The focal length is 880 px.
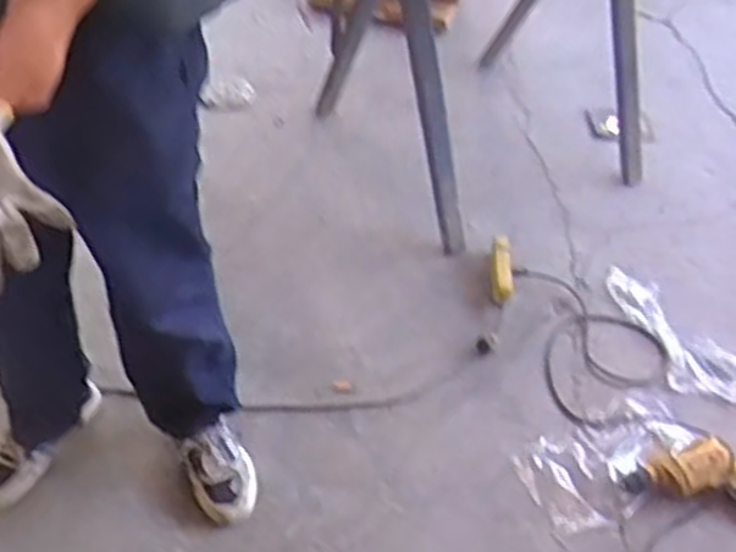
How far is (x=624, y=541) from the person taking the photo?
1479 mm

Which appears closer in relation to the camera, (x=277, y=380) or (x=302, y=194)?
(x=277, y=380)

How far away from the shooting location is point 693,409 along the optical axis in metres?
1.625

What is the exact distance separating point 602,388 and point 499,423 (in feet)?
0.696

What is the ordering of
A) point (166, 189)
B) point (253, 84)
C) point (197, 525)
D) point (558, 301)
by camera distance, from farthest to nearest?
point (253, 84), point (558, 301), point (197, 525), point (166, 189)

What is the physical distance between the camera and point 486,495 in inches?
60.47

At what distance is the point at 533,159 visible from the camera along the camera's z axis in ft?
6.748

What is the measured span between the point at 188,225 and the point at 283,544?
646 millimetres

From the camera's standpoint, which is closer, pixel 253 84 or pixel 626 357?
pixel 626 357

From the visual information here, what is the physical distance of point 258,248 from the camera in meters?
1.803

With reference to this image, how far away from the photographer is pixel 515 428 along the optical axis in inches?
64.21

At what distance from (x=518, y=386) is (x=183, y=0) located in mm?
1056

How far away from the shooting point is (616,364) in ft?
5.597

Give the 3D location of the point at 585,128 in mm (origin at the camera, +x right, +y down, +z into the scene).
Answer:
(527, -357, 2145)

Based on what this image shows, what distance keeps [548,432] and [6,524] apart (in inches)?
37.23

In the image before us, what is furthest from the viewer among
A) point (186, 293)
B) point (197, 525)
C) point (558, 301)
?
point (558, 301)

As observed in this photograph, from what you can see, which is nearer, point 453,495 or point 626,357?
point 453,495

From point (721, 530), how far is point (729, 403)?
0.266m

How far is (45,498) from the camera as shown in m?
1.483

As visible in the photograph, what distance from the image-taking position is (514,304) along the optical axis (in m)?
1.800

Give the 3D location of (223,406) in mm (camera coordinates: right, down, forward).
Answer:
(-235, 212, 1439)

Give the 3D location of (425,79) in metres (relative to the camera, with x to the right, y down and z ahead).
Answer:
(0.115, -0.394, 1.780)

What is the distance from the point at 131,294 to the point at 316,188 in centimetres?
82.7
